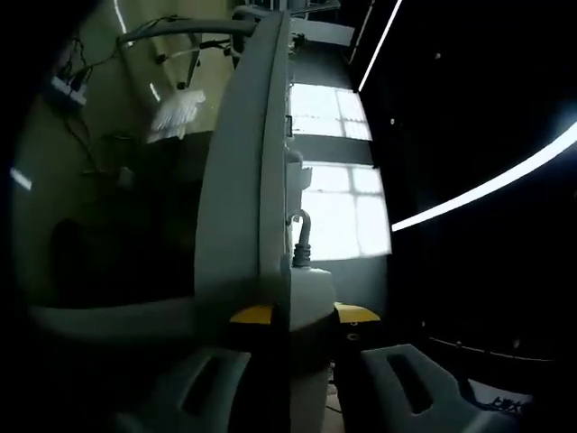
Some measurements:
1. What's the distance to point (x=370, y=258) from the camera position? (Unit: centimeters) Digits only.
321.2
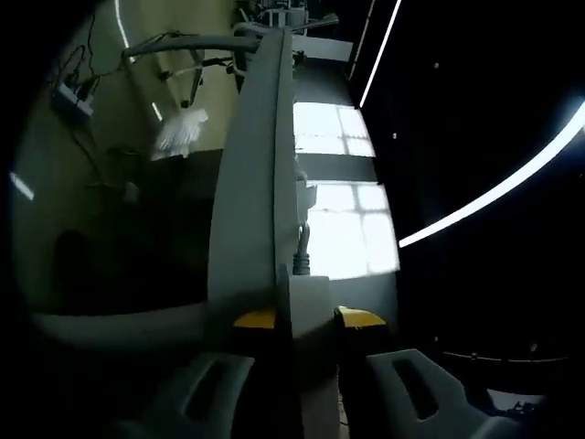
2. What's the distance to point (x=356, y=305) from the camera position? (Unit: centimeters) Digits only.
294.0
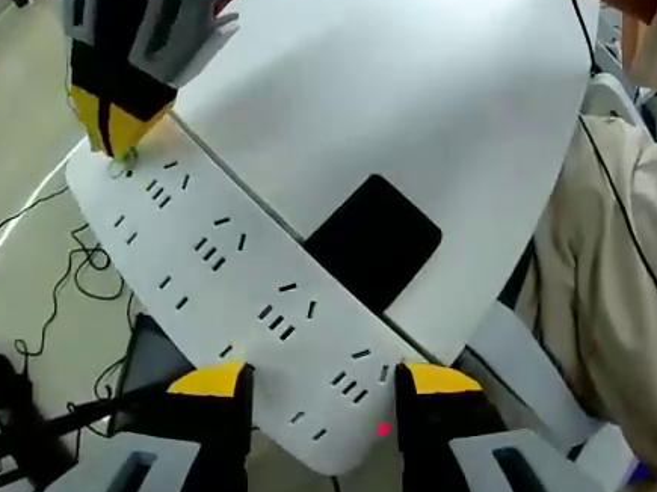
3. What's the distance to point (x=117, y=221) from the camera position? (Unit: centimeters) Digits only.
13.5
